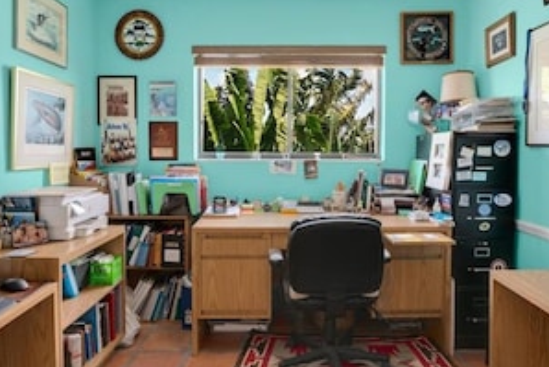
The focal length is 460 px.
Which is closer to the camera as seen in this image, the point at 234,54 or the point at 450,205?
the point at 450,205

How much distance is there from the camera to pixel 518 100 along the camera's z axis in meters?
2.85

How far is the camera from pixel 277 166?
3.73m

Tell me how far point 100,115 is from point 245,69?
1.23 meters

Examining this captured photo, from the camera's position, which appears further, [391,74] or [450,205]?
[391,74]

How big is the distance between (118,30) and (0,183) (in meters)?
1.66

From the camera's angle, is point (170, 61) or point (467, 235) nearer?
point (467, 235)

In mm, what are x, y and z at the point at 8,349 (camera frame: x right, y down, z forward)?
(-1190, 734, 2167)

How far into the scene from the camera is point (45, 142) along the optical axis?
9.80 ft

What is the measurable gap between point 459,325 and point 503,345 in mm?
722

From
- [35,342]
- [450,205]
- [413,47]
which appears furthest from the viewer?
[413,47]

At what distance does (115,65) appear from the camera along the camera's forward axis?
370 cm

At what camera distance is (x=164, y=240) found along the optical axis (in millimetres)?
3486

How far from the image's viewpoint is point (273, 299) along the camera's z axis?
324 centimetres

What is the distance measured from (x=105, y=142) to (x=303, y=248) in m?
2.06

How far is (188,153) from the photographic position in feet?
12.3

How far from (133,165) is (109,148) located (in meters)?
0.23

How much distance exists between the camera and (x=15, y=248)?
2.30m

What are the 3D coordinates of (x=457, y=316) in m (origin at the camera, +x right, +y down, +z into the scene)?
(1.20, 0.85, 3.01)

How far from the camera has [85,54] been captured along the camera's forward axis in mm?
3540

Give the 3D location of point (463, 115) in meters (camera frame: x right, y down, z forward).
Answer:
(1.28, -0.47, 3.02)

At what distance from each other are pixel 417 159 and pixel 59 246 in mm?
2591

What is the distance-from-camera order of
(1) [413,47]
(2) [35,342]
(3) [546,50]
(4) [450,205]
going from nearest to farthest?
(2) [35,342]
(3) [546,50]
(4) [450,205]
(1) [413,47]
